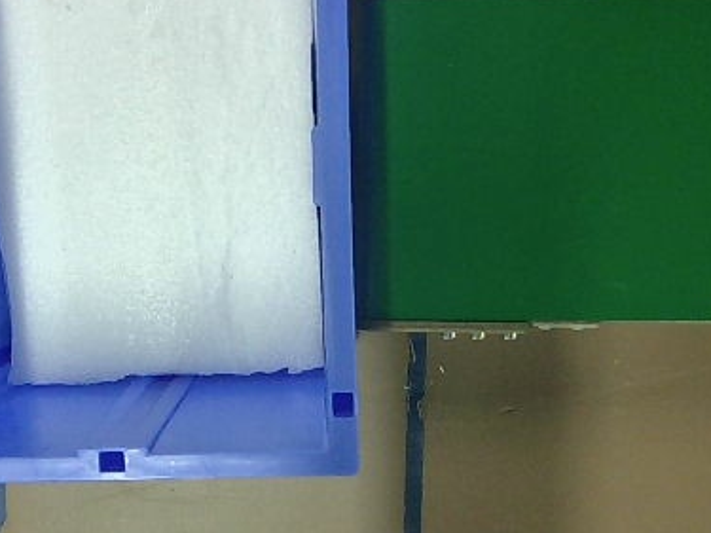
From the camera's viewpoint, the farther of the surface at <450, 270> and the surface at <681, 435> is the surface at <681, 435>.
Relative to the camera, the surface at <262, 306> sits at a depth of 44.7 centimetres.
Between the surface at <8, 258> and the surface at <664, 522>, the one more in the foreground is the surface at <8, 258>.
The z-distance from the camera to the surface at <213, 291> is 44.5 centimetres.
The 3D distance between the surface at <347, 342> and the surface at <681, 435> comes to 24.6 centimetres.
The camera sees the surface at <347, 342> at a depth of 34.7 centimetres.
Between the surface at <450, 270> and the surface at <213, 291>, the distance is 12.1 centimetres.
